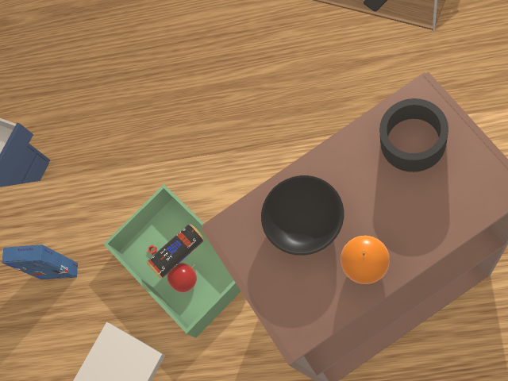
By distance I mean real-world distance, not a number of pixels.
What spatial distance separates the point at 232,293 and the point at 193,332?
12.3cm

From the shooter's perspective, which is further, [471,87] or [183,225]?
[471,87]

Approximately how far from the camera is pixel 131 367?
154.5 cm

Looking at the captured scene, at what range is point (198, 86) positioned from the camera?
276.1 centimetres

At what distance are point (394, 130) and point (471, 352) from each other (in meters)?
0.635

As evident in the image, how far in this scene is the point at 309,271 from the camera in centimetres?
99.0

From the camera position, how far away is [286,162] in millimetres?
1659

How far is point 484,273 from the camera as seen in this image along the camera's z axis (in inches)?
57.82

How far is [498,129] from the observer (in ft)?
5.181

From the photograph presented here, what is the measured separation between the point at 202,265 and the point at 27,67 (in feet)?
5.759

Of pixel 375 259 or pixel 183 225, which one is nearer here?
pixel 375 259

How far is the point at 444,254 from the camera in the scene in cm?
95.9

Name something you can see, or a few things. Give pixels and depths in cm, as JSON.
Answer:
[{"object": "can", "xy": [175, 251], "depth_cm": 153.1}, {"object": "box", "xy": [40, 262], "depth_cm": 152.0}]

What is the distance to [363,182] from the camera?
1018 mm

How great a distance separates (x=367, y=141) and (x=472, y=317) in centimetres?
61.6

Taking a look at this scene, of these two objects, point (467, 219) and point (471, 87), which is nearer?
point (467, 219)

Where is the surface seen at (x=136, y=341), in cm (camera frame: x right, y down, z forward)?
(-26.8, 34.7, 156.2)

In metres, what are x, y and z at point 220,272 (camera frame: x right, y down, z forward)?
(-0.079, 0.193, 1.598)
